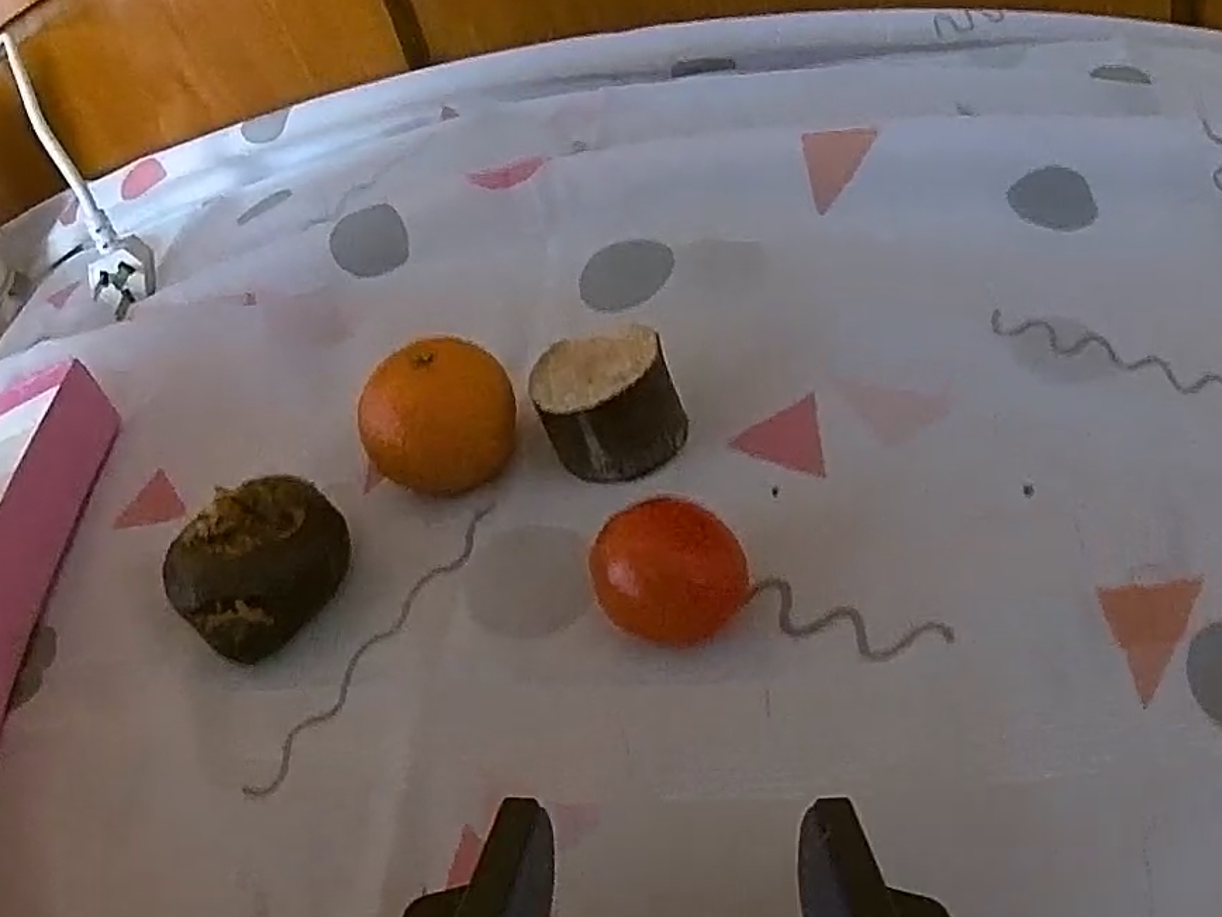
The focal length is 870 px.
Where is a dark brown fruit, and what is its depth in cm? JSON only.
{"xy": [251, 569], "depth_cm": 17.5}
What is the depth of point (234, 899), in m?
0.15
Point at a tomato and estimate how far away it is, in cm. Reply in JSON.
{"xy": [665, 564], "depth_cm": 16.0}
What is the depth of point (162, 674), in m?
0.18
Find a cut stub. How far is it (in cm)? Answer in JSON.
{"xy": [610, 412], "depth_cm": 19.0}
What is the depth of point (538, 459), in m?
0.21
